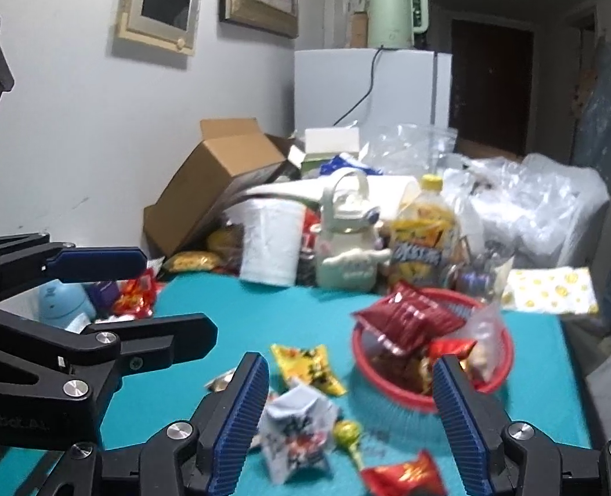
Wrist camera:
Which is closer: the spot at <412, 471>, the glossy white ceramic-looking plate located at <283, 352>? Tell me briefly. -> I don't see a glossy white ceramic-looking plate.
Point to a green lollipop, then give the depth in centimeters. -> <350, 437>, 30.0 centimetres
How far does the camera sit from the small red packet located at <405, 480>? Use centimeters. Tell me briefly. -> Roughly 23.7 centimetres from the viewpoint.
Where in the image do you see a white crumpled packet, and how far from the camera (in centimeters)? -> <297, 431>, 28.4 centimetres
camera to the red basket distance pls
Use centimeters. Tell me briefly. -> About 31.2 centimetres.
